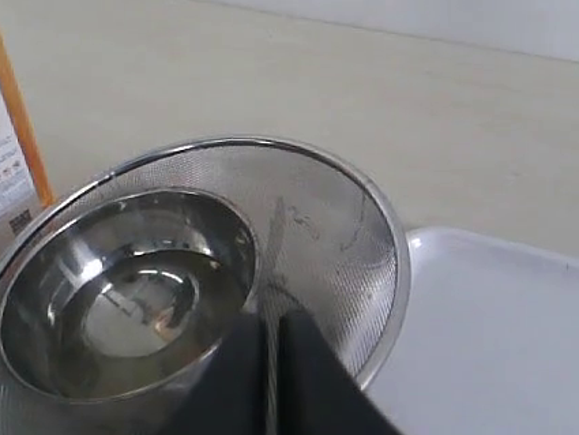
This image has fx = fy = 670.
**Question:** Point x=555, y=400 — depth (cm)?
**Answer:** about 33.9 centimeters

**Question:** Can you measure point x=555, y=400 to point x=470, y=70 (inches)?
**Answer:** about 12.3 inches

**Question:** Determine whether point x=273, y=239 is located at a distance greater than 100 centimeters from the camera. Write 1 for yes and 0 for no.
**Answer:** 0

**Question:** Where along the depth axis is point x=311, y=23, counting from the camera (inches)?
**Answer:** about 26.1 inches

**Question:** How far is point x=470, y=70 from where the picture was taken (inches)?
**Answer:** about 22.3 inches

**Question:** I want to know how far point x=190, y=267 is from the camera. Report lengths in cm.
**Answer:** about 38.3 centimeters

